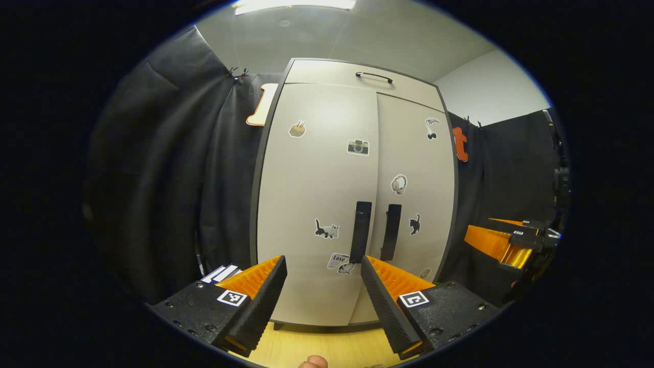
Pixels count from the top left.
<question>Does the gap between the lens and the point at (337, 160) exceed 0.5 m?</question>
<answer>No.</answer>
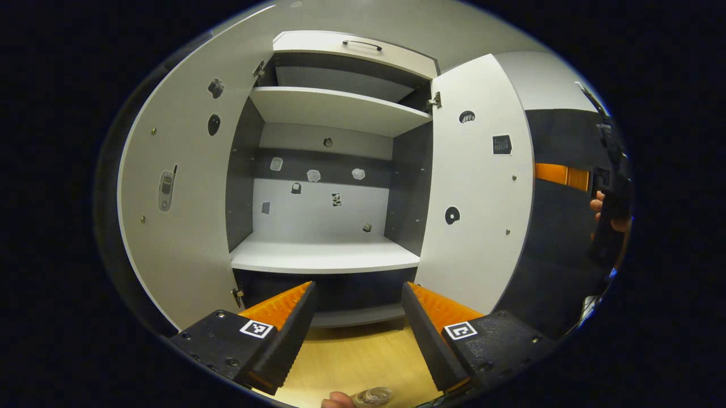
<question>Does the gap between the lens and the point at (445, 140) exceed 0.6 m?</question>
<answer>No.</answer>
